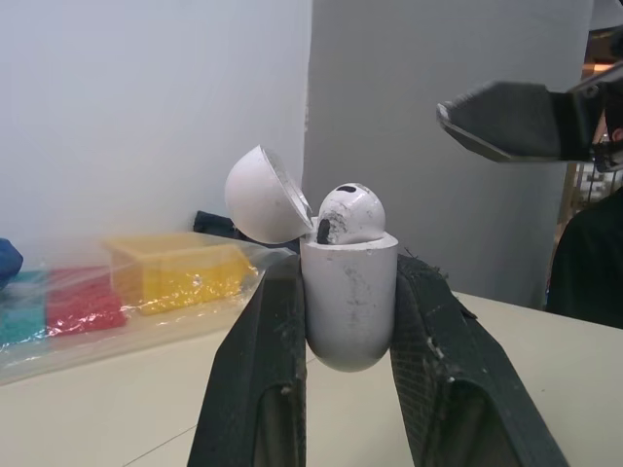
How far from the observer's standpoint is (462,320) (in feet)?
0.222

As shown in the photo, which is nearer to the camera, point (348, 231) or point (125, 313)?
point (348, 231)

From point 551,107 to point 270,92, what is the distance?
0.768 m

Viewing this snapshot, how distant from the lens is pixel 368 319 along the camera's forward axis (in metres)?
0.076

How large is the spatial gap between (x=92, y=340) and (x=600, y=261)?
945 millimetres

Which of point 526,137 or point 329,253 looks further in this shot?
point 526,137

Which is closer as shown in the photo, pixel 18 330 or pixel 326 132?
pixel 18 330

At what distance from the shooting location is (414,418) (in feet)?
0.227

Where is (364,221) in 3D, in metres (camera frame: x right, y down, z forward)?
(0.011, -0.003, 0.078)

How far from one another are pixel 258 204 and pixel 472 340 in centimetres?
4.7

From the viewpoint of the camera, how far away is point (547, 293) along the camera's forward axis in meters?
0.812

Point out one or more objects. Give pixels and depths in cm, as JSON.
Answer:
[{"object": "earbud case", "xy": [348, 297], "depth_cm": 7.5}]

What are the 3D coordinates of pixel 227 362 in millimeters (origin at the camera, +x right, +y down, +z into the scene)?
(-14, 21, 63)

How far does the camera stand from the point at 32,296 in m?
0.407

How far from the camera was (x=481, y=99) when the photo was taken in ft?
0.419

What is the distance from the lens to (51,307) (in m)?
0.387

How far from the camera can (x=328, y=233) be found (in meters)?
0.079

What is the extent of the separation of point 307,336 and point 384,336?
1.7 cm
